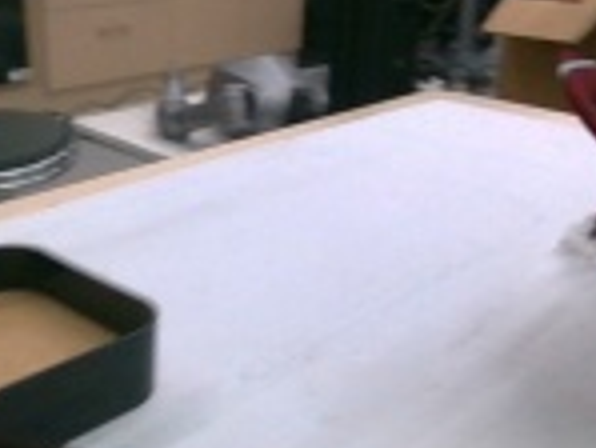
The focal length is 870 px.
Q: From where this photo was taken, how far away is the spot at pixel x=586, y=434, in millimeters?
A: 305 millimeters
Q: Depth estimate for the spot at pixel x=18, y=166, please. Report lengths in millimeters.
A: 1268 millimeters
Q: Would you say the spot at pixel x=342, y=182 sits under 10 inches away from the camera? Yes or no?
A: No
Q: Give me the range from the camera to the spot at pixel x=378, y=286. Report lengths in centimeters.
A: 40.7 centimeters
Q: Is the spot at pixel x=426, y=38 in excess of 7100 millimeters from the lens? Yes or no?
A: No
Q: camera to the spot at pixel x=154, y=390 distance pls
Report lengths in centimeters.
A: 31.2 centimeters
